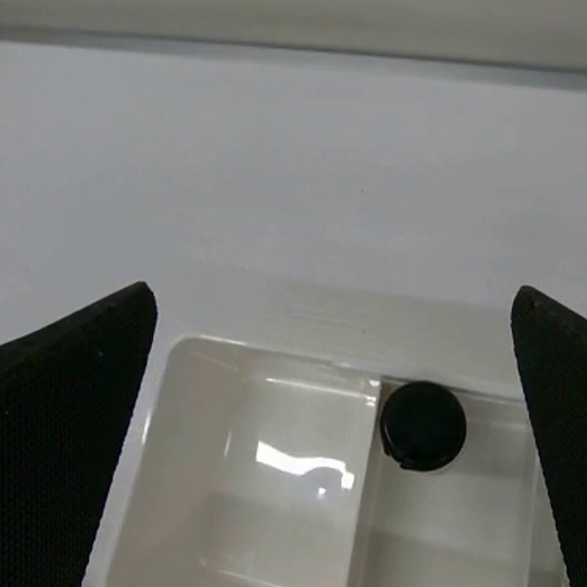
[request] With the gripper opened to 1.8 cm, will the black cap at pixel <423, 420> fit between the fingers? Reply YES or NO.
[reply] NO.
